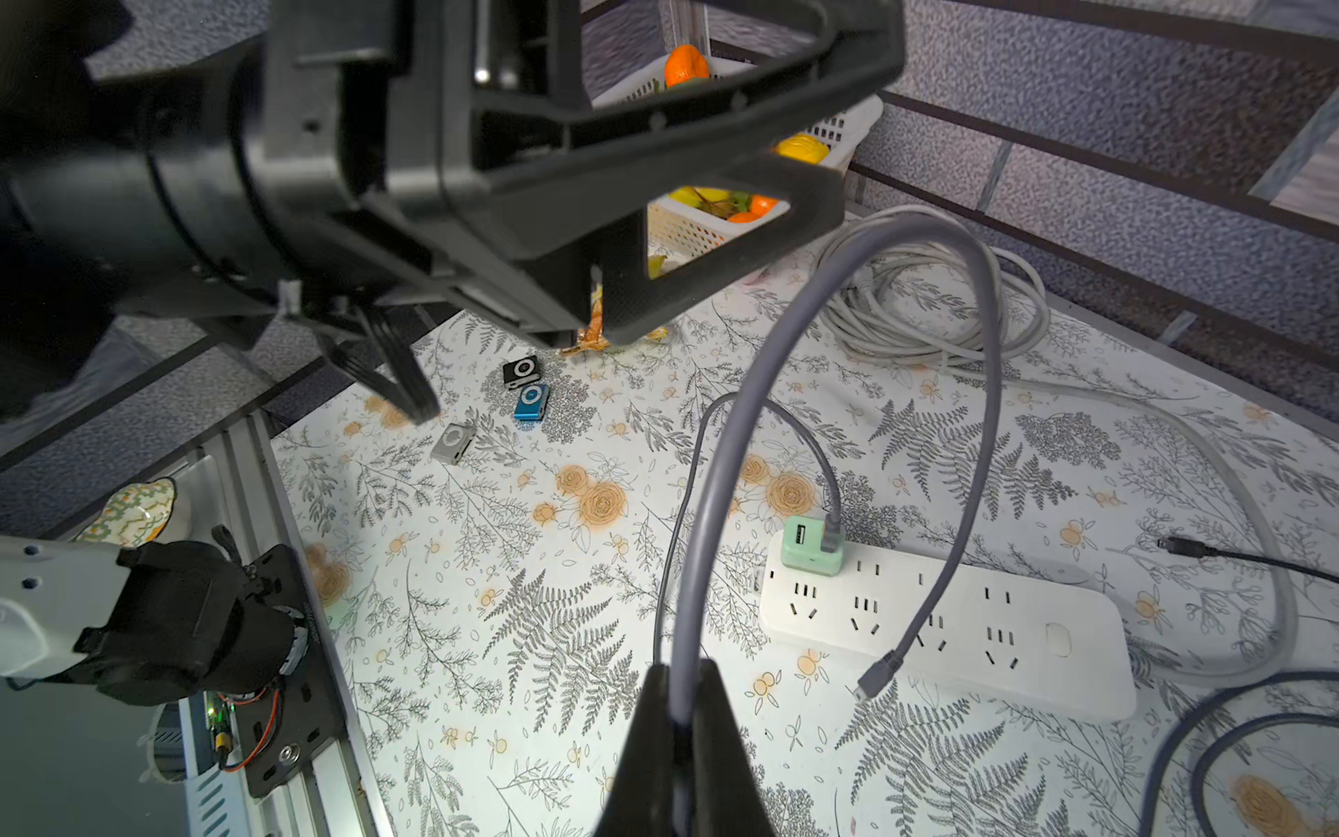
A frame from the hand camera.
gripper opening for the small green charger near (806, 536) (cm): 4.0
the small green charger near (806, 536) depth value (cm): 32.6
